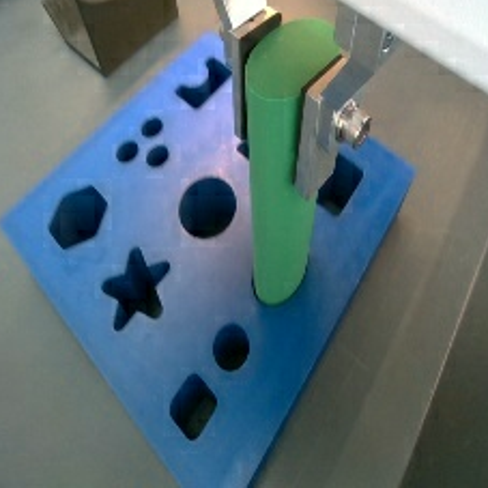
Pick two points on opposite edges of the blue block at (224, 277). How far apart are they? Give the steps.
Physical size ≈ 23.1 cm
Opposite edges: (58, 167), (325, 344)
Apparent size = √((325 - 58)² + (344 - 167)²) = 320 px
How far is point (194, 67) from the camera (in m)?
0.321
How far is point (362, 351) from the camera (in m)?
0.255
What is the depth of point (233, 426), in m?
0.189
